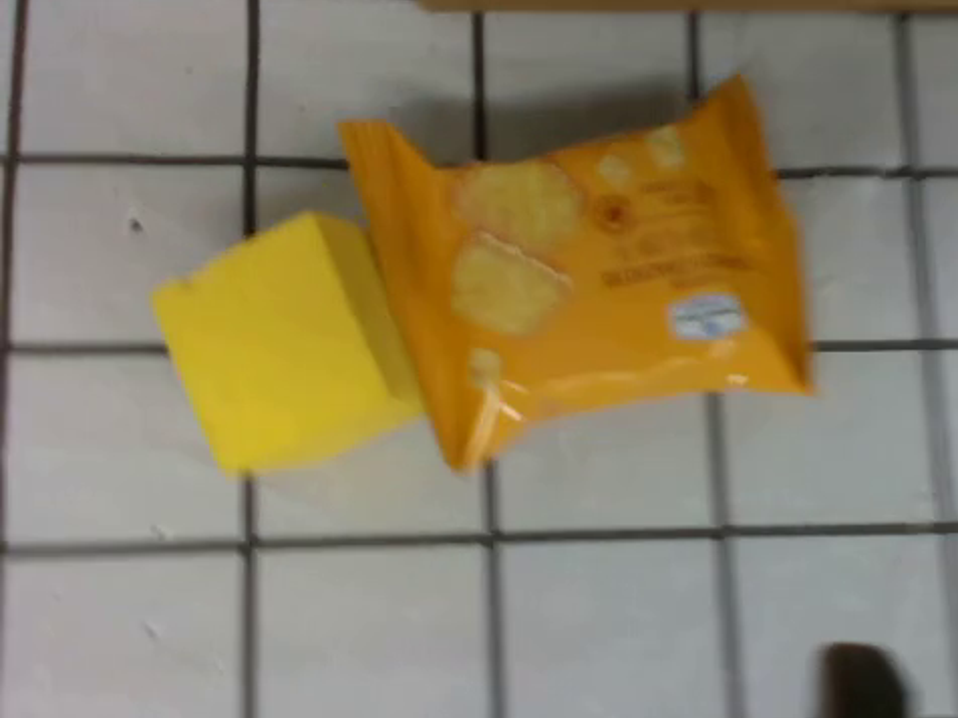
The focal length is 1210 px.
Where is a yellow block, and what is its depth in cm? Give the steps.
Position in the image: (284, 342)
Endpoints: (186, 390), (384, 305)
Apparent span = sqrt((384 - 186)^2 + (390 - 305)^2) = 215 px
Real span ≈ 3.9 cm
Depth = focal length * real span / apparent span = 1210 * 3.9 / 215 = 21.9 cm
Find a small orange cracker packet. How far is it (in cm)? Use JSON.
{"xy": [584, 262], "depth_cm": 24.0}
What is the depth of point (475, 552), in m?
0.26
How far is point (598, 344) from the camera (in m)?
0.24
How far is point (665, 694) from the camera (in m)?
0.25
